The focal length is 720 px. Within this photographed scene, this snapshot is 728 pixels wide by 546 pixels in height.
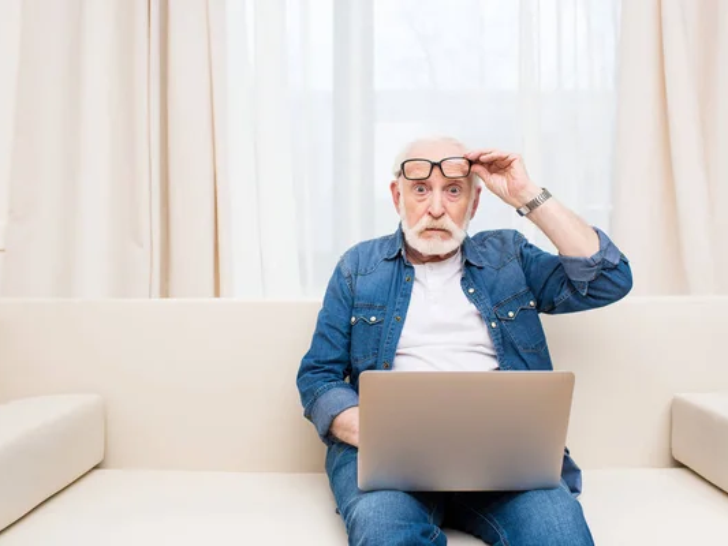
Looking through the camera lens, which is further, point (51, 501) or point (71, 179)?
point (71, 179)

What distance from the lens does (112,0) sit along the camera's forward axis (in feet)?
7.25

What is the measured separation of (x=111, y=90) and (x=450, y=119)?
3.47ft

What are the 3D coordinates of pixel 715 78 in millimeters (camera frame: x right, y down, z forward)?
(1068, -592, 2174)

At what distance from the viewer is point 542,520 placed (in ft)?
3.94

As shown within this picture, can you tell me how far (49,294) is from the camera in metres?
2.27

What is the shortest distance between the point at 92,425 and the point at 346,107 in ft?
4.01

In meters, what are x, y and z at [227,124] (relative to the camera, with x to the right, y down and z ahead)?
(-0.42, -0.45, 2.22)

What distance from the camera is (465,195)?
156cm

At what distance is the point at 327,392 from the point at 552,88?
1329mm

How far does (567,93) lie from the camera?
7.37 feet

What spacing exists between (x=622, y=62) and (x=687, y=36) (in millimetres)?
214

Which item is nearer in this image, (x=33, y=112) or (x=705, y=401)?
(x=705, y=401)

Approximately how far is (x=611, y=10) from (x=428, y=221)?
1188 mm

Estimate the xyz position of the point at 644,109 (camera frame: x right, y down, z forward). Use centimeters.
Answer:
(84, -49, 215)

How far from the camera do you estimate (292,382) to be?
170cm

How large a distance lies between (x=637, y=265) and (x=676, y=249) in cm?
16

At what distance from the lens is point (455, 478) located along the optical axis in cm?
121

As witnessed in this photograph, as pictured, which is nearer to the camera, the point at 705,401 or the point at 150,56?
the point at 705,401

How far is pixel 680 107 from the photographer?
2.11 metres

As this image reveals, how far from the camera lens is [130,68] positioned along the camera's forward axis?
2.26 m
